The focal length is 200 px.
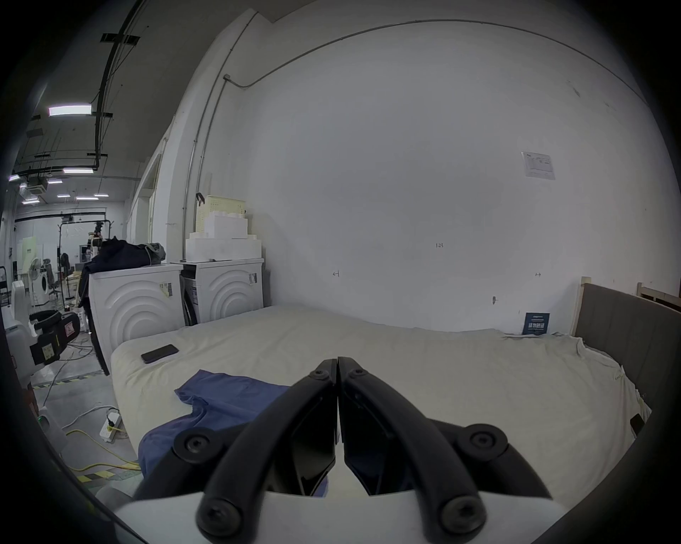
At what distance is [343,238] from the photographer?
1309 mm

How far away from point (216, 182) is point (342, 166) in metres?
1.52

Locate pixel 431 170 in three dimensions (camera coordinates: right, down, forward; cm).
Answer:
(52.8, -59.5, 100.7)

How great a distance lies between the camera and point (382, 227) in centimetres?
118.2

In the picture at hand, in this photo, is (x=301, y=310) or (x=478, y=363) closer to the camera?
(x=478, y=363)

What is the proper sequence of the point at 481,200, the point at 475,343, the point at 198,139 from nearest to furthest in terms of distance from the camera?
the point at 475,343, the point at 481,200, the point at 198,139

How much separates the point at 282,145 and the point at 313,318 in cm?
147.0

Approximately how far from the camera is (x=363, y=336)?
0.95 metres

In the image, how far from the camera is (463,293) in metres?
0.99

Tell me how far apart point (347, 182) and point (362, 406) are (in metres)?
1.36

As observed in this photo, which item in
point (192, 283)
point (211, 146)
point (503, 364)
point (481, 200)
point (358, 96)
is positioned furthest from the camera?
point (211, 146)

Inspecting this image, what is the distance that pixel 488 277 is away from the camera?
91.5 centimetres

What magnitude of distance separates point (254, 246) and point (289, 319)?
71.4cm

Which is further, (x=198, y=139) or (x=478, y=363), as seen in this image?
(x=198, y=139)

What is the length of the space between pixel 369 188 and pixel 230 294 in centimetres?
115.5

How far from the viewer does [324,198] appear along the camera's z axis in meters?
1.35

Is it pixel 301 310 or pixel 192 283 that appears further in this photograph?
pixel 301 310

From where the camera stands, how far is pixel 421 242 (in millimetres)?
1081

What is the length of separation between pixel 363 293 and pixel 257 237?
109.0 cm

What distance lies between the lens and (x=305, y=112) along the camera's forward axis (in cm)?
136.6

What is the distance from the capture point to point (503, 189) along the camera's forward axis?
82.2 cm

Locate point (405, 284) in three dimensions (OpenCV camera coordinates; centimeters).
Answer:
(38.0, 7.2, 114.0)

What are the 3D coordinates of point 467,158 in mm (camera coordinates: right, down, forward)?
(733, -663, 894)
